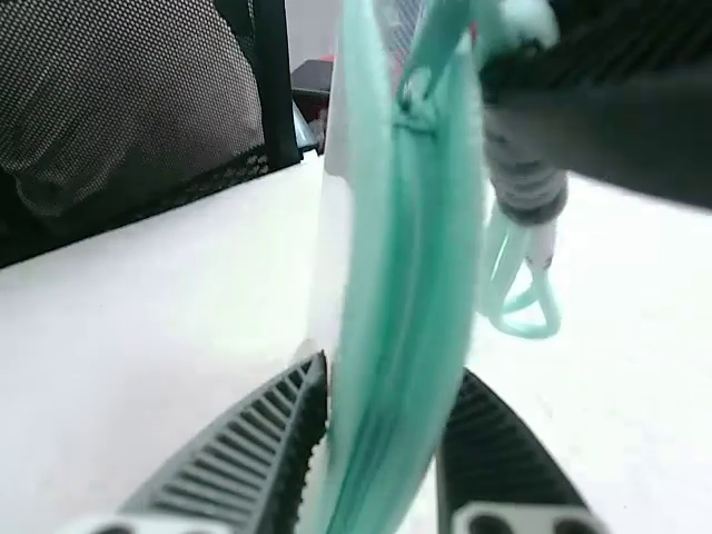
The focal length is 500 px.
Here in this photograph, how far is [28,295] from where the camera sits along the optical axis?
378 millimetres

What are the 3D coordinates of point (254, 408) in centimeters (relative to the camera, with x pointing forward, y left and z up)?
(11.6, 2.4, -3.2)

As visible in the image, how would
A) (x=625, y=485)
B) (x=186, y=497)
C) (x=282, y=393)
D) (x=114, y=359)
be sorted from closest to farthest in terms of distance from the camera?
1. (x=186, y=497)
2. (x=282, y=393)
3. (x=625, y=485)
4. (x=114, y=359)

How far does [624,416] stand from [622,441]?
0.044 feet

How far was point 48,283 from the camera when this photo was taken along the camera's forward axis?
0.385m

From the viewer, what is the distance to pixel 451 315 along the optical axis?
9.7 cm

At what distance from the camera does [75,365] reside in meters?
0.320

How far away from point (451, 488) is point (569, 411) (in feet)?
0.595

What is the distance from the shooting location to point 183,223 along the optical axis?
413 millimetres

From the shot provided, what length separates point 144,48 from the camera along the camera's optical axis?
17.23 inches

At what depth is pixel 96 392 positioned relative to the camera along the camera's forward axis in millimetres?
302

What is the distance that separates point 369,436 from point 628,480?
175 mm

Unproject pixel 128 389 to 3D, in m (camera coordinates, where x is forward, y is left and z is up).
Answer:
(0.299, 0.136, -0.070)

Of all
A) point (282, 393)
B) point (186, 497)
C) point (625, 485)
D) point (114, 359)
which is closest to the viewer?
point (186, 497)

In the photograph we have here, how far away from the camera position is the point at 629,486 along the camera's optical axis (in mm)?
220

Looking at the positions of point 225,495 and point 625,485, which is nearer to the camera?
point 225,495

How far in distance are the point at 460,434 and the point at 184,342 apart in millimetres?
250

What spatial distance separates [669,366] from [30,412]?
35.8cm

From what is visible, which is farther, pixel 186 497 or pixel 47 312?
pixel 47 312

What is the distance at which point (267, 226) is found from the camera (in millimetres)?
392

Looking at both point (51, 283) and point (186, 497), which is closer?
point (186, 497)

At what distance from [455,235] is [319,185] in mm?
343

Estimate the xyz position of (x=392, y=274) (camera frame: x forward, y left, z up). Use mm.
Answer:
(98, -7, 0)
